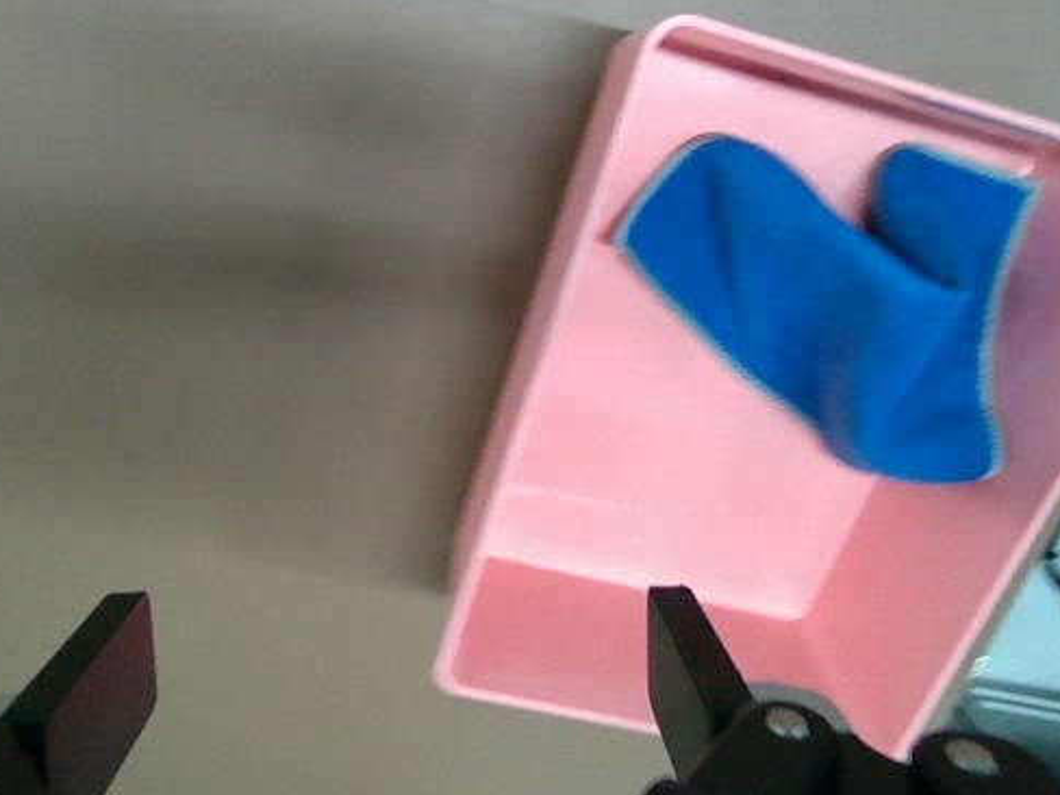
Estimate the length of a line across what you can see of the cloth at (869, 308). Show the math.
True span ~ 16.5 cm
Edges: (646, 279), (993, 325)
Span in pixels = sqrt((993 - 646)**2 + (325 - 279)**2) = 350 px
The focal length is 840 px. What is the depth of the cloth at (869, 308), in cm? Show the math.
Depth = focal length * true span / span in pixels = 840 * 16.5 / 350 = 39.6 cm
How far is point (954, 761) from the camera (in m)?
0.09
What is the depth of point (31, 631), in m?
0.51
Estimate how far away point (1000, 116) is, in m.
0.32
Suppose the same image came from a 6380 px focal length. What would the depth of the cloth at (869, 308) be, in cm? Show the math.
Depth = focal length * true span / span in pixels = 6380 * 16.5 / 350 = 300.8 cm
